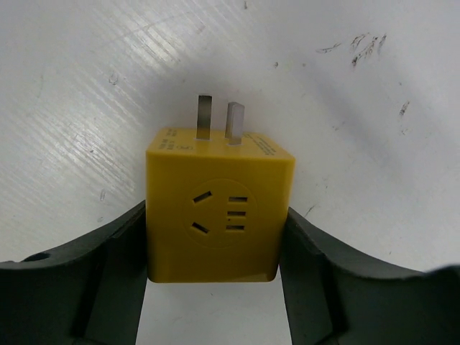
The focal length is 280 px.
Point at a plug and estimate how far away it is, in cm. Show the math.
Position in the image: (219, 185)
Edges: (146, 189), (290, 189)
Apparent span = 290 - 146 = 144 px
Real span ≈ 5.7 cm
Distance = focal length × real span / apparent span = 280 × 5.7 / 144 = 11.1 cm
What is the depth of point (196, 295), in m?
0.195
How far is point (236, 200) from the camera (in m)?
0.113
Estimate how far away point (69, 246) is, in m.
0.086
